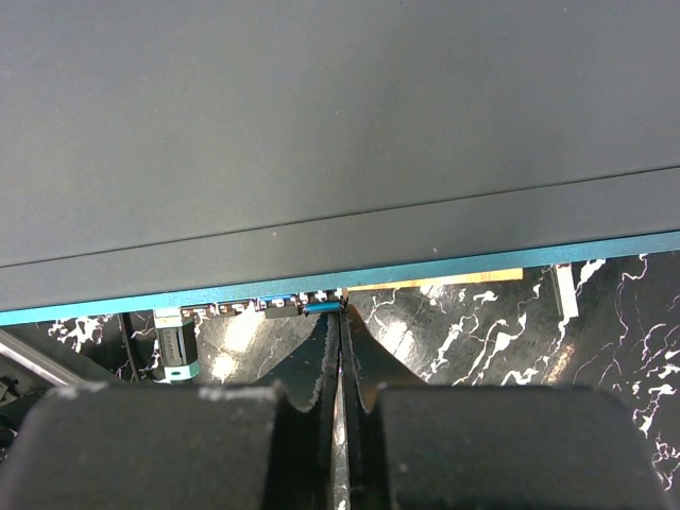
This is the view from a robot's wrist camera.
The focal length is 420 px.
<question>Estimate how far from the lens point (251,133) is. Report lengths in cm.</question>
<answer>12.2 centimetres</answer>
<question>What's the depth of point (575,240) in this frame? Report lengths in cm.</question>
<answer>10.9 centimetres</answer>
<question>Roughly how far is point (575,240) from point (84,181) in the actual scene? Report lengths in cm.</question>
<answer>15.0 centimetres</answer>
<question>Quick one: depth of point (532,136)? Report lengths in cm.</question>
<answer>10.7 centimetres</answer>
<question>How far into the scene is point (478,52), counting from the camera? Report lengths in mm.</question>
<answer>108 millimetres</answer>
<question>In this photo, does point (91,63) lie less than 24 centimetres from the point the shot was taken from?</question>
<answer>yes</answer>
